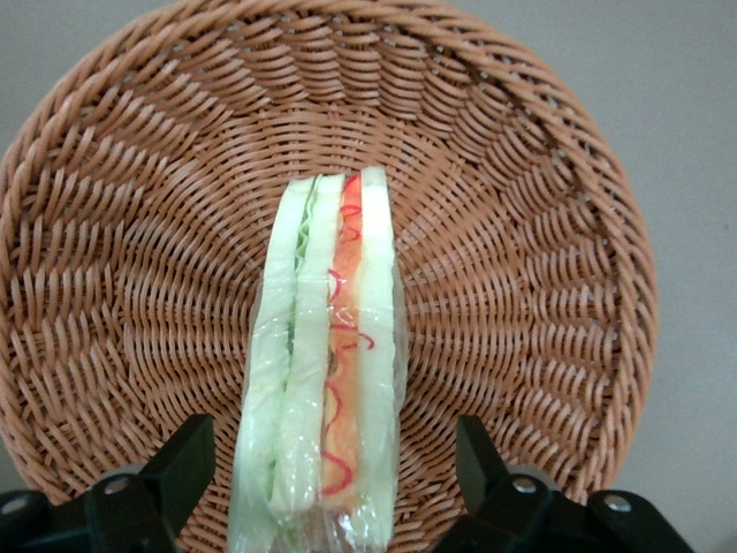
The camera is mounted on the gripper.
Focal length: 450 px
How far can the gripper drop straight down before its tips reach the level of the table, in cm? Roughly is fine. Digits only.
9
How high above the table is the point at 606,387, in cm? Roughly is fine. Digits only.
5
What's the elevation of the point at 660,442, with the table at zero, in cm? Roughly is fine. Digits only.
0
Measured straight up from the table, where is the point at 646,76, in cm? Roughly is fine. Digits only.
0
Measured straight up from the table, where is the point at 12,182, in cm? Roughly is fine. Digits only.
5
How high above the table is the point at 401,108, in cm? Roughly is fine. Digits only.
2
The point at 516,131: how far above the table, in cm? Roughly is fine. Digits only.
4
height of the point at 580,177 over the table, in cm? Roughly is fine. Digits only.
6
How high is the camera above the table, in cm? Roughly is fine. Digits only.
24
